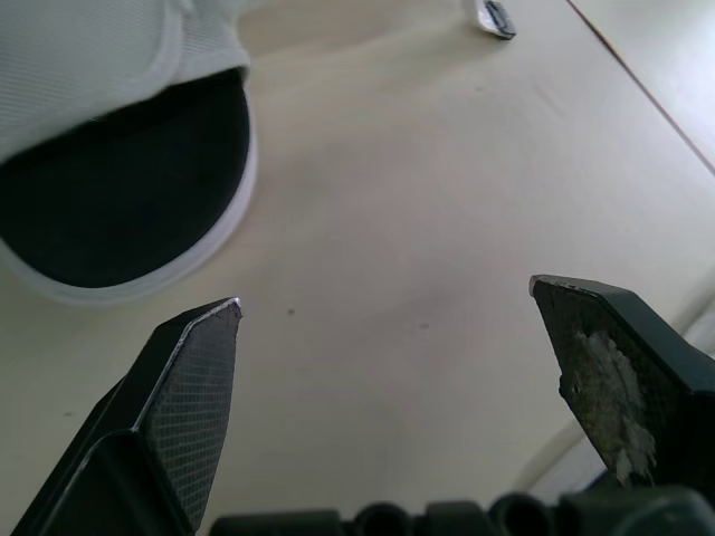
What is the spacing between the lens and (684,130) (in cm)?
22.2

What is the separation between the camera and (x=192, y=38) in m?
0.151

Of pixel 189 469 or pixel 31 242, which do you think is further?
pixel 31 242

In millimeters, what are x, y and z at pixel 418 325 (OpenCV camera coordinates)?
(21, 20, 156)

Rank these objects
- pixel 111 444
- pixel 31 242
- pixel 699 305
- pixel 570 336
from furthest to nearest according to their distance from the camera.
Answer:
pixel 699 305 → pixel 31 242 → pixel 570 336 → pixel 111 444

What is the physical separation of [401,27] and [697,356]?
7.65 inches

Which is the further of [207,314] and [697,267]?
[697,267]

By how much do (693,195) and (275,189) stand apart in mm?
203

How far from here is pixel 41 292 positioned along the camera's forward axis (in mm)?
125

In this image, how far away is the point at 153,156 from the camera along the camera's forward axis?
0.144 metres

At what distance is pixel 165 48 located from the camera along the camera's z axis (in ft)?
0.477

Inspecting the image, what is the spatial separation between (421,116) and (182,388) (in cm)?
16.2

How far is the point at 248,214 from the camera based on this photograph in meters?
0.157

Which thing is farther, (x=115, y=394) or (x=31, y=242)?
(x=31, y=242)

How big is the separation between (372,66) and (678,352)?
0.568 ft

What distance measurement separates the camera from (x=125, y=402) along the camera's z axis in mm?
62

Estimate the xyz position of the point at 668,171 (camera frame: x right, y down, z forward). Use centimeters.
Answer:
(15.5, -5.0, 21.6)

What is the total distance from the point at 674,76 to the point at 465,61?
0.125 metres

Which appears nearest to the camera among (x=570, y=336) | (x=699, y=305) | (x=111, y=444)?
(x=111, y=444)

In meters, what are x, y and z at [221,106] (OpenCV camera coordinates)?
(-0.049, -0.059, 0.156)

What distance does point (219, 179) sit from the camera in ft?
0.495

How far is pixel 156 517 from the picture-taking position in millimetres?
62

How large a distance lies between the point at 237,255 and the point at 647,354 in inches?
4.82
